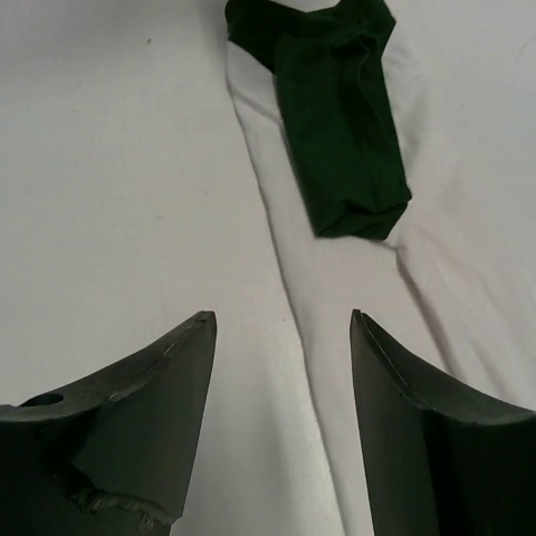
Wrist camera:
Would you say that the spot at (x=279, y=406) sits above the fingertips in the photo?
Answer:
no
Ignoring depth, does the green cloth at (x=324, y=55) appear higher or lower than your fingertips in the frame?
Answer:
higher
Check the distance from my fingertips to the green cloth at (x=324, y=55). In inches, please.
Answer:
13.2 inches
